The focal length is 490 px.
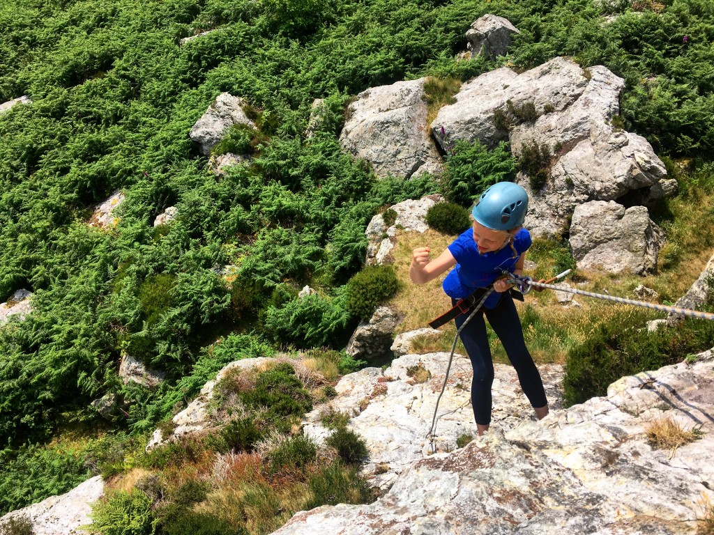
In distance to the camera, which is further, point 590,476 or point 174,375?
point 174,375

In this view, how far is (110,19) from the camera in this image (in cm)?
2386

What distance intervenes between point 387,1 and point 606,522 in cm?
2045

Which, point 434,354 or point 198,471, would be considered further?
point 434,354

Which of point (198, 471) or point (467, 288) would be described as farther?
point (198, 471)

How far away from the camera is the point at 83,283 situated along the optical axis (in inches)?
550

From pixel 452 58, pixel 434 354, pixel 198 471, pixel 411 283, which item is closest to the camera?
pixel 198 471

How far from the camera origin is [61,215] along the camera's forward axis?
656 inches

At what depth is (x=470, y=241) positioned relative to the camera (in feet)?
15.2

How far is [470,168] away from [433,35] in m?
7.07

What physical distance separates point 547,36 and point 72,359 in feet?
53.6

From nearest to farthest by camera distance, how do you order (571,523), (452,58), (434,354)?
(571,523), (434,354), (452,58)

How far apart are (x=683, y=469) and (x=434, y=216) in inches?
366

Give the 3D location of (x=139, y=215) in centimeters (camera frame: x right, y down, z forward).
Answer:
(-685, -164, 1544)

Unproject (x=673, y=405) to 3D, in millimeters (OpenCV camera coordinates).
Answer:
(2652, 1155, 4105)

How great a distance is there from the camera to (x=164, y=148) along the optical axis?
16.6m

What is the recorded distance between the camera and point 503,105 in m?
13.4

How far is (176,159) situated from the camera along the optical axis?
16.4m

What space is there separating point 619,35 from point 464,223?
768 centimetres

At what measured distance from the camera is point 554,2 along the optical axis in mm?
17094

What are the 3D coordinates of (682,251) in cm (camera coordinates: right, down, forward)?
(695, -34, 1046)

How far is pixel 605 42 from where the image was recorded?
14.0 metres

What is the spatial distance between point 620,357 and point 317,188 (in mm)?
10098
